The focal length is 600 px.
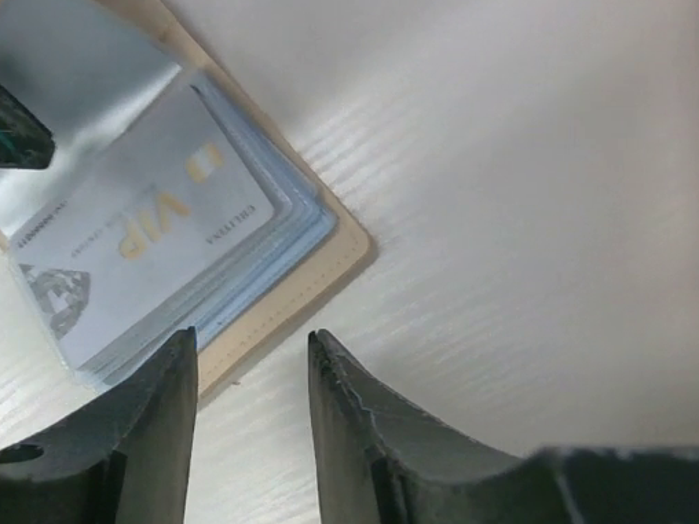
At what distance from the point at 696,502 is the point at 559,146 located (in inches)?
6.01

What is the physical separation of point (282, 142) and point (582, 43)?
0.089m

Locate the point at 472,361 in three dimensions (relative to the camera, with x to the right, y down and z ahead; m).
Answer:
(0.034, 0.028, 0.176)

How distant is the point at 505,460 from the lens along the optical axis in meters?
0.074

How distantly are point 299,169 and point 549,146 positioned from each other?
0.072 meters

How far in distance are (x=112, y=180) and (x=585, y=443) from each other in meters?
0.161

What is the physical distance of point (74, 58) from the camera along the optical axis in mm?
178

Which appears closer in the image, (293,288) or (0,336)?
(293,288)

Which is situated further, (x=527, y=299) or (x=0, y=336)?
(x=0, y=336)

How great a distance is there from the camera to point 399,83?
18.5 centimetres

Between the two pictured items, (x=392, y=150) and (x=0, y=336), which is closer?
(x=392, y=150)

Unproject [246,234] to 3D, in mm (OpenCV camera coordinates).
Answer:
(-32, -9, 183)

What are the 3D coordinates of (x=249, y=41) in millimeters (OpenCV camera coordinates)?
(-33, -73, 194)

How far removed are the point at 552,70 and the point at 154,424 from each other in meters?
0.147

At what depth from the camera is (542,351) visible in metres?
0.173

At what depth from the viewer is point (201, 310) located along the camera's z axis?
0.185m

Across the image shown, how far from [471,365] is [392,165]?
0.063m

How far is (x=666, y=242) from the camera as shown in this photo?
169 millimetres

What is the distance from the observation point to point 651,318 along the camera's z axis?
169 mm

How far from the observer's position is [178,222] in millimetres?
184

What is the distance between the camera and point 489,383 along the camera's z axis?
175 mm
